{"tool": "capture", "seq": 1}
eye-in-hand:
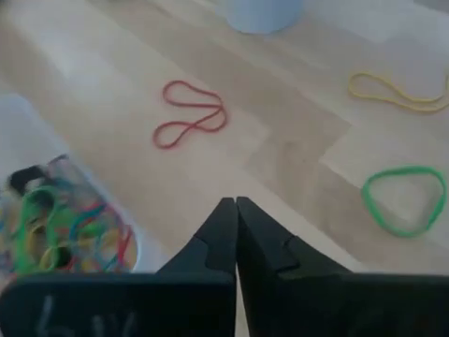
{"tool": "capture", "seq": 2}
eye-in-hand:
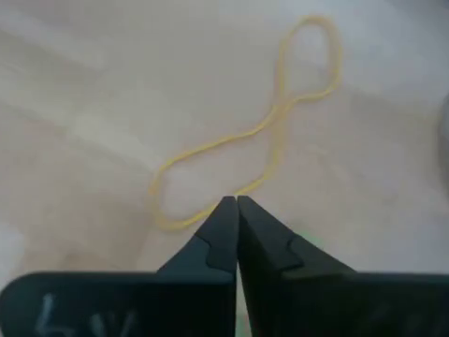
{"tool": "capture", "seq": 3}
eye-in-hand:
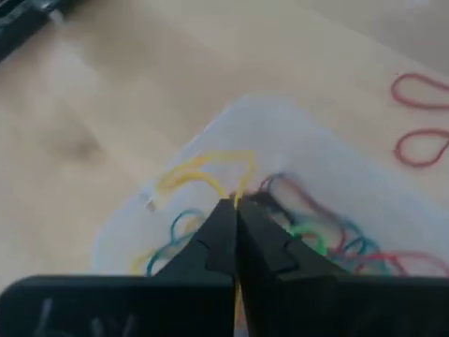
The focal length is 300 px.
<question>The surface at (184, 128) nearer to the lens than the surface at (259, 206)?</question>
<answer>No</answer>
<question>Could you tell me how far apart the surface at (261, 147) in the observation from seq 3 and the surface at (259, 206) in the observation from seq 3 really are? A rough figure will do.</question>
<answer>That's roughly 2 inches.</answer>
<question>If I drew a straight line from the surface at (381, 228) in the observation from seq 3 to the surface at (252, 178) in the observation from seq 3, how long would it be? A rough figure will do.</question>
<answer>I'd say 4 inches.</answer>
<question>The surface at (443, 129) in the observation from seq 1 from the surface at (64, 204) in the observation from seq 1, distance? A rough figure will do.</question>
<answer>It comes to 13 inches.</answer>
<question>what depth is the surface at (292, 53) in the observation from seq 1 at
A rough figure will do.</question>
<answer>Around 13 inches.</answer>
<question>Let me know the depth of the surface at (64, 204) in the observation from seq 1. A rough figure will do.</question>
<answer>It's roughly 10 inches from the lens.</answer>
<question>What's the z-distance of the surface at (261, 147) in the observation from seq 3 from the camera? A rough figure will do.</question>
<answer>About 10 inches.</answer>
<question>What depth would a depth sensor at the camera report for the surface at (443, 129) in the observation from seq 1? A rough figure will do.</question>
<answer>Looks like 11 inches.</answer>
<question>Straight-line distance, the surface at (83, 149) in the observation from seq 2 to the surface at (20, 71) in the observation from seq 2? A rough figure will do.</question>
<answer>The distance is about 2 inches.</answer>
